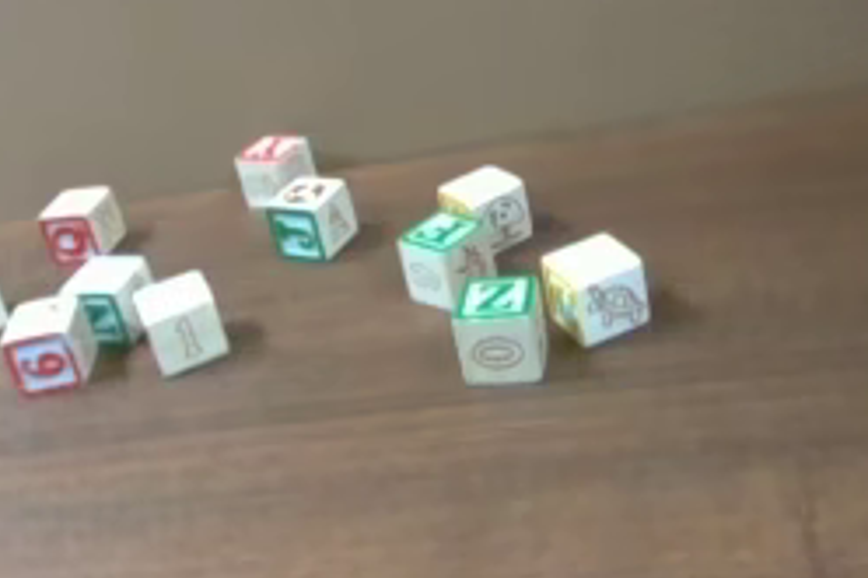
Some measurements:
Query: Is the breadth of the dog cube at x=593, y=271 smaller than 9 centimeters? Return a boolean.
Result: true
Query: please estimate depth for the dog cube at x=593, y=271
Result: 43.9 centimeters
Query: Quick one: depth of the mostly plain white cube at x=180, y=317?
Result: 47.7 centimeters
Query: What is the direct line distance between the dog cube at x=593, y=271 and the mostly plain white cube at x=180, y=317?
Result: 17.4 centimeters
